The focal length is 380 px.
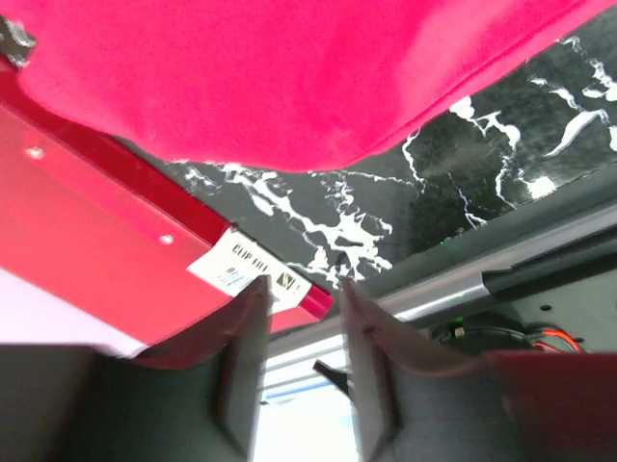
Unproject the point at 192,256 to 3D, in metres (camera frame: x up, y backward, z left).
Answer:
(-0.015, -0.250, 0.078)

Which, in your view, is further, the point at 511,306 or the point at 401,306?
the point at 401,306

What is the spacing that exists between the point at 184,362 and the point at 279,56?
124 mm

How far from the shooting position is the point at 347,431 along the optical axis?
479 millimetres

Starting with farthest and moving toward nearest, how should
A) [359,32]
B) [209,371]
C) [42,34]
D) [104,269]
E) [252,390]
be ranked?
1. [104,269]
2. [42,34]
3. [359,32]
4. [252,390]
5. [209,371]

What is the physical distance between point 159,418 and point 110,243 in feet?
0.823

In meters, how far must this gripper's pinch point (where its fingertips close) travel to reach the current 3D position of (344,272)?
0.102

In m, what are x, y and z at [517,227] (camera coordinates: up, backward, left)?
(0.004, -0.192, -0.107)

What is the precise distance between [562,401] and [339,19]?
13.6 centimetres

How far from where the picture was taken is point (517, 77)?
0.140 m

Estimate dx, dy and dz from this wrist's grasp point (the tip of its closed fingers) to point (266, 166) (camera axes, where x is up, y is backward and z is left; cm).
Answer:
(5.1, -2.3, 1.8)

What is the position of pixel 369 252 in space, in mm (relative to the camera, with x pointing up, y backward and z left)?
(-11, -228, -36)

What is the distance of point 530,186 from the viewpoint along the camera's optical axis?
172mm

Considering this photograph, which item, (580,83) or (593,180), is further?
(593,180)

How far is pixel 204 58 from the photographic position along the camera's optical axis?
15.1cm

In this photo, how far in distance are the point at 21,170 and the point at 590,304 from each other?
13.44 inches

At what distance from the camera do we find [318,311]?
0.875 ft

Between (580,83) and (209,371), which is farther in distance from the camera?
(580,83)

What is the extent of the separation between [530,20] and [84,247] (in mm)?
304

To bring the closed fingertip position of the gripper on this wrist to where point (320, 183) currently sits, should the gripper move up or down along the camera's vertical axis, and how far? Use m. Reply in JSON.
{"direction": "up", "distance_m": 0.046}

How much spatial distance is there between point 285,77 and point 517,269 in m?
0.164

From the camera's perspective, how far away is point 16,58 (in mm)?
182

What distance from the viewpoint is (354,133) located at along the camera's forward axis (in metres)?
0.155

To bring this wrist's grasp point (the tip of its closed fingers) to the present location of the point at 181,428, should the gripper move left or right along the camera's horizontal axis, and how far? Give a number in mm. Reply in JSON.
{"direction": "left", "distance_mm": 18}

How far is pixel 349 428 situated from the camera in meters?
0.471

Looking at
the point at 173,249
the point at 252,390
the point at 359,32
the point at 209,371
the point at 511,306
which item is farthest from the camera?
the point at 173,249

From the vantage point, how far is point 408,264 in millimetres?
229
